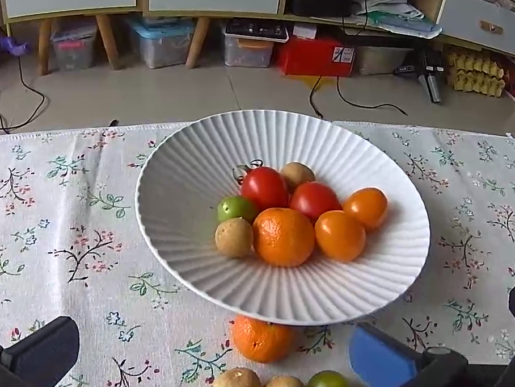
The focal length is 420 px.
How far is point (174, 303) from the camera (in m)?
0.272
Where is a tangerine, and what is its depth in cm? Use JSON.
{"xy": [282, 233], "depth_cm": 26.7}
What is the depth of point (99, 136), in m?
0.387
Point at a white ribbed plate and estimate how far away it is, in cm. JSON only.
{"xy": [184, 179], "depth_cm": 31.5}
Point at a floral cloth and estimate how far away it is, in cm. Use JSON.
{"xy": [1, 235], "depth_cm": 30.1}
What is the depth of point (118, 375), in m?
0.236
